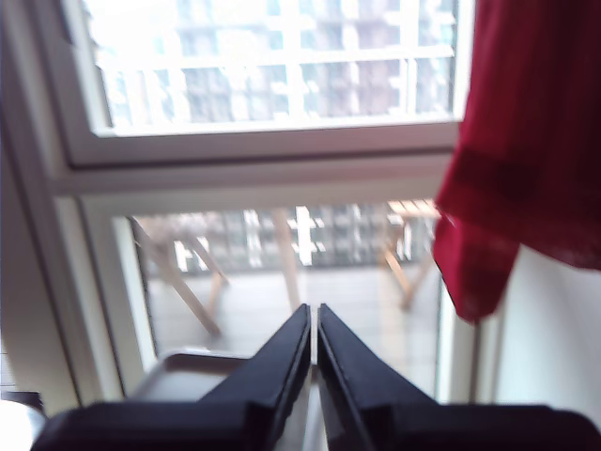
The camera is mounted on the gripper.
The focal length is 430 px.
The red cloth @ (535, 141) has a depth from the camera of 29.9 cm.
Comparing the spot at pixel (88, 370) and the spot at pixel (310, 349), the smaller distance from the camera belongs to the spot at pixel (310, 349).
The spot at pixel (546, 66) has a depth from the camera of 28.6 cm.
The estimated depth of the spot at pixel (493, 246) from the camera is 37.8 cm.
From where the picture was taken, the spot at pixel (498, 159) is about 31.4 cm away.
The direct distance between the spot at pixel (205, 208) and the red cloth @ (535, 141) works out to 48.8 cm.
